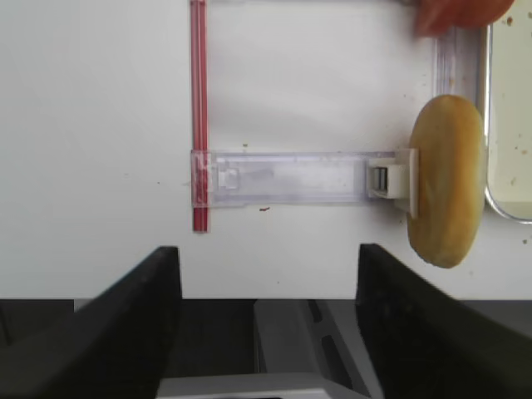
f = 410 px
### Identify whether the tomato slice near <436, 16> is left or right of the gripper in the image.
right

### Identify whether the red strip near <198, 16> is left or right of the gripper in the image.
left

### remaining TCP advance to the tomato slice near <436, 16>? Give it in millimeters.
148 mm

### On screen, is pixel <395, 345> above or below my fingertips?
below

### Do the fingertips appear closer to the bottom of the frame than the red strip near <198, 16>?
yes

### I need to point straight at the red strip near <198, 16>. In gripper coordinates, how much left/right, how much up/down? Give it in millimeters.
left 45 mm, then up 72 mm

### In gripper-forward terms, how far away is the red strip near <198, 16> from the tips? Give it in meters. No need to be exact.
0.19 m

